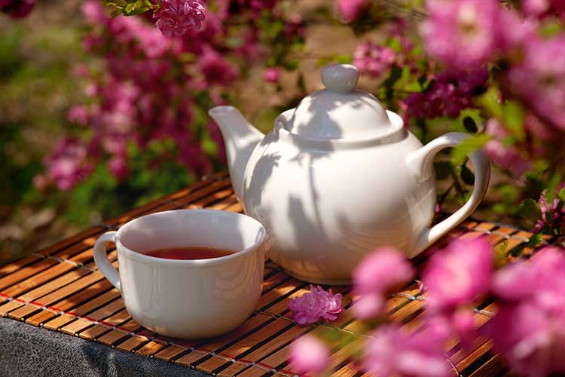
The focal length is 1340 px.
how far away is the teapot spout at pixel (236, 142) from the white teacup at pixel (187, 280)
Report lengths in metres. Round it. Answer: 0.22
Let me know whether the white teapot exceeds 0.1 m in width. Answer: yep
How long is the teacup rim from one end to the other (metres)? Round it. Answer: 0.10
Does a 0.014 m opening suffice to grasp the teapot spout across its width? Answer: nope
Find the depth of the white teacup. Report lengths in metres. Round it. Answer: 0.95
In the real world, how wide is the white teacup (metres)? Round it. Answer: 0.12
